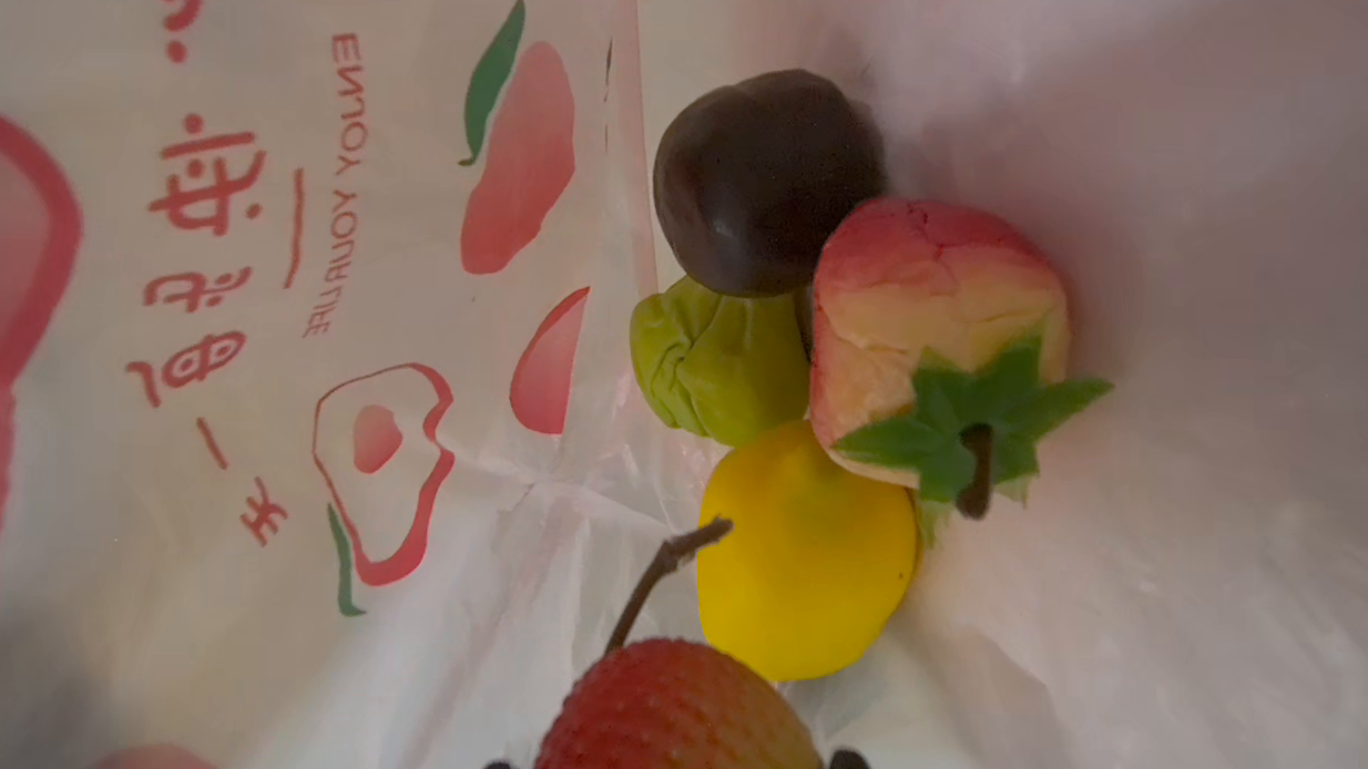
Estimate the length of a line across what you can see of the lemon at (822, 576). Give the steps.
True size: about 5.9 cm
Edges: (705, 497), (886, 619)
Size in the image = sqrt((886 - 705)^2 + (619 - 497)^2) = 218 px
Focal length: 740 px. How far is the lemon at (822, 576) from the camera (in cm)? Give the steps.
Depth = focal length * true size / size in the image = 740 * 5.9 / 218 = 20.0 cm
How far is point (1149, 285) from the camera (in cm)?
12.4
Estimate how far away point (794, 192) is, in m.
0.189
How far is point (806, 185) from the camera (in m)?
0.189
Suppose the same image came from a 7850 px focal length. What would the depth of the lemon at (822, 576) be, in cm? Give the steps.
Depth = focal length * true size / size in the image = 7850 * 5.9 / 218 = 212.5 cm
